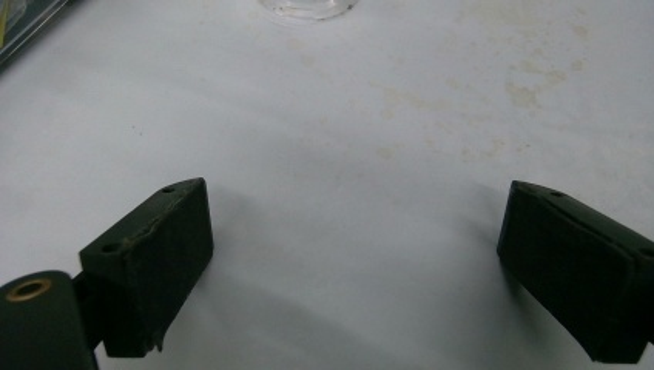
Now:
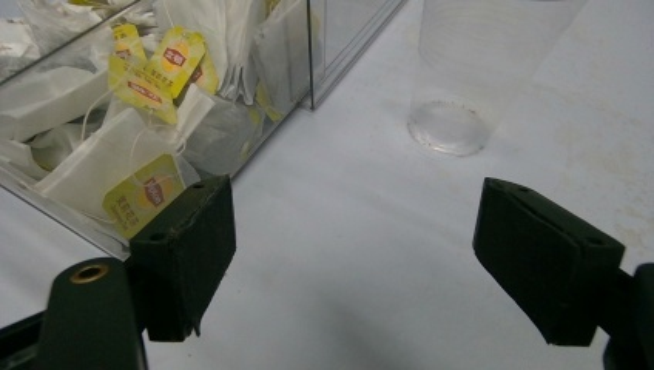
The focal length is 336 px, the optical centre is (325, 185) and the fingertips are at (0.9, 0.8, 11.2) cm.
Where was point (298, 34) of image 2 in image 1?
out of view
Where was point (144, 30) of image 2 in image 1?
out of view
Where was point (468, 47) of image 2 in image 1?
out of view
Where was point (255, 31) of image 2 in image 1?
out of view
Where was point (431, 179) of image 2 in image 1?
[279, 51]
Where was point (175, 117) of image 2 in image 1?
out of view
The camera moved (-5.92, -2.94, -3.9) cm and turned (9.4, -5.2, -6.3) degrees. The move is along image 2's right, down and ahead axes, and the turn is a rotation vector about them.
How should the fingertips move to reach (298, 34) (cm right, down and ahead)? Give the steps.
Same point in image 1: out of view, so can't triangulate
Depth ≈ 17.1 cm
Right of the camera = (x - centre x) * depth / focal length = (298 - 325) * 17.1 / 336 = -1.4 cm
Down from the camera = (y - centre y) * depth / focal length = (34 - 185) * 17.1 / 336 = -7.7 cm
Offset = (right, down, depth) - fingertips = (-1.4, -7.7, 17.1) - (0.9, 0.8, 11.2) = (-2.3, -8.5, 5.9) cm
If I closed now, would that point be between the fingertips? no
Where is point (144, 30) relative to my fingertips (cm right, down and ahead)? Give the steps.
Same point in image 1: out of view, so can't triangulate
Depth ≈ 18.2 cm
Right of the camera = (x - centre x) * depth / focal length = (144 - 325) * 18.2 / 336 = -9.8 cm
Down from the camera = (y - centre y) * depth / focal length = (30 - 185) * 18.2 / 336 = -8.4 cm
Offset = (right, down, depth) - fingertips = (-9.8, -8.4, 18.2) - (0.9, 0.8, 11.2) = (-10.7, -9.2, 7.0) cm
If I closed now, would that point be between the fingertips? no
